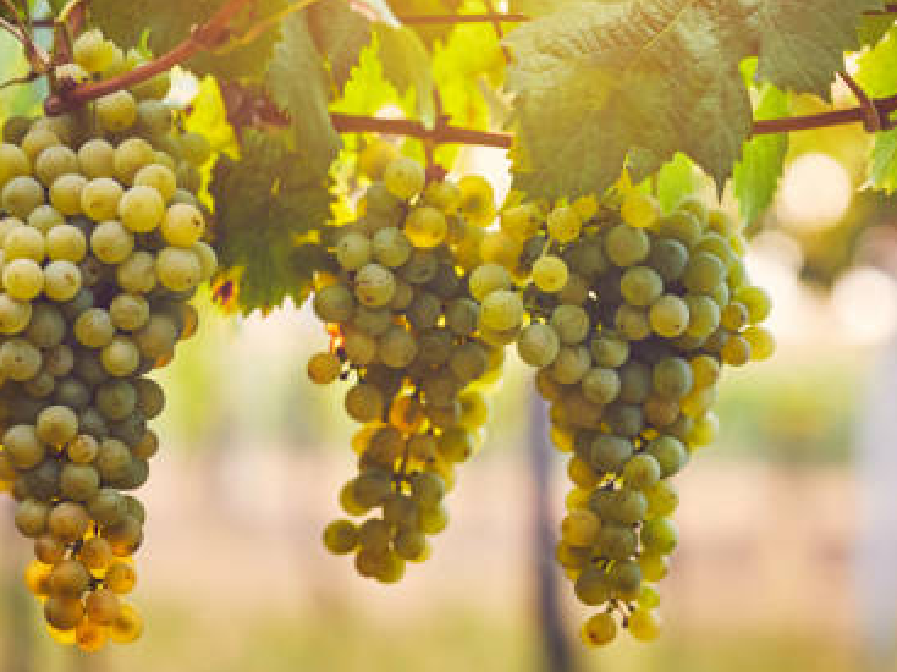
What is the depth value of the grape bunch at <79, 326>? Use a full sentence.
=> The estimated depth of the grape bunch at <79, 326> from the camera is 57.5 cm.
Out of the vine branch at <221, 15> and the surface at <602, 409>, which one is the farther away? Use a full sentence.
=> In this photo, of the vine branch at <221, 15> and the surface at <602, 409>, the more distant one is the surface at <602, 409>.
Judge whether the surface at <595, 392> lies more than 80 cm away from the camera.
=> no
